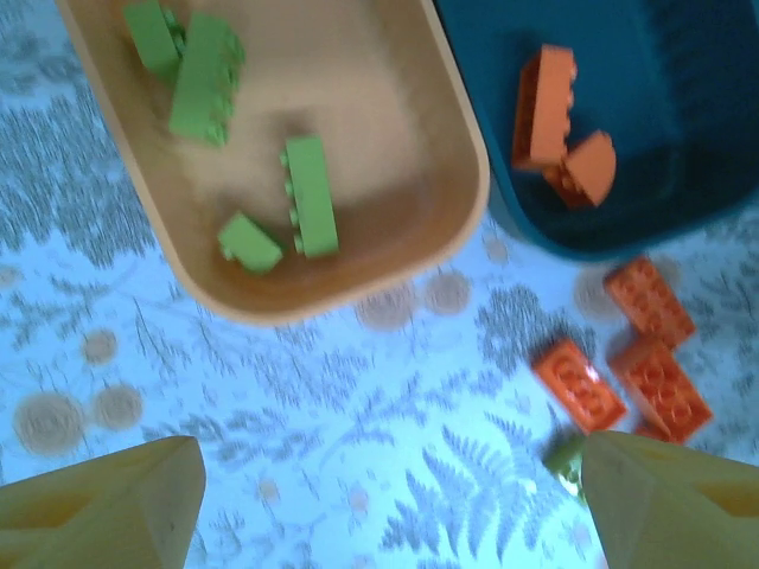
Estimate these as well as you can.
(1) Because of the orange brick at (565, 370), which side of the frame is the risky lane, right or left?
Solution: right
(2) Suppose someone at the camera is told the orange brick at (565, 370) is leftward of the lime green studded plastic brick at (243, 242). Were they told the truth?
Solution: no
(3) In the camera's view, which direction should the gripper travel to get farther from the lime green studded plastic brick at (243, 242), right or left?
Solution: right
